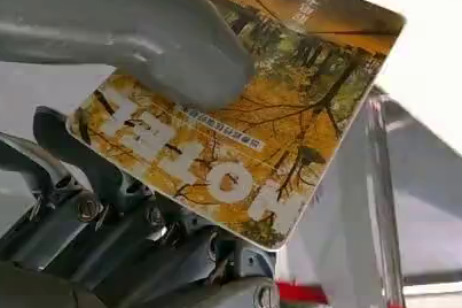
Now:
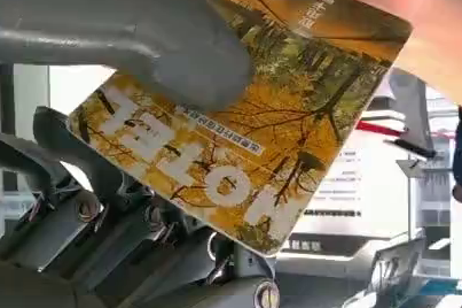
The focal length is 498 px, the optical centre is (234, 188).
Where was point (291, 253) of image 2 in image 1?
out of view
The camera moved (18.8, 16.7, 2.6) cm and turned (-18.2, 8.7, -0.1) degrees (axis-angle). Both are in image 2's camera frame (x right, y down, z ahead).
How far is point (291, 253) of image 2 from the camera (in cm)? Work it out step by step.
Same point in image 1: out of view, so can't triangulate
Estimated depth ≈ 800.0 cm
